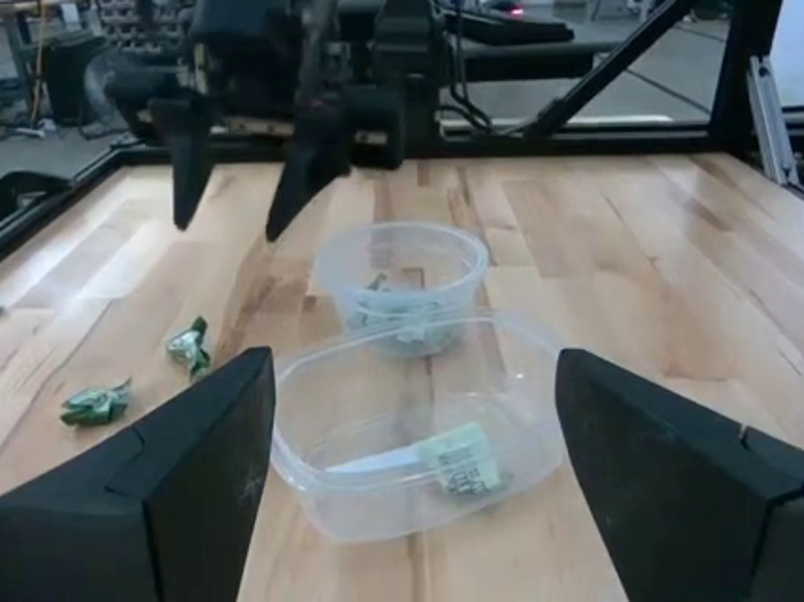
Query: Give the horizontal offset in the image from the fingertips to the green-white packet at pixel (x=461, y=461). Measure in centimeters.
Result: 3.4 centimeters to the right.
Query: In the end effector's frame, what's the up/down move from the current aim to the green-white packet at pixel (x=461, y=461)? Measure in centimeters.
Result: 12.1 centimeters down.
Query: Along the direction of approach, how far does the green-white packet at pixel (x=461, y=461) lie ahead of the tips? Measure in centimeters.
Result: About 13.3 centimeters.
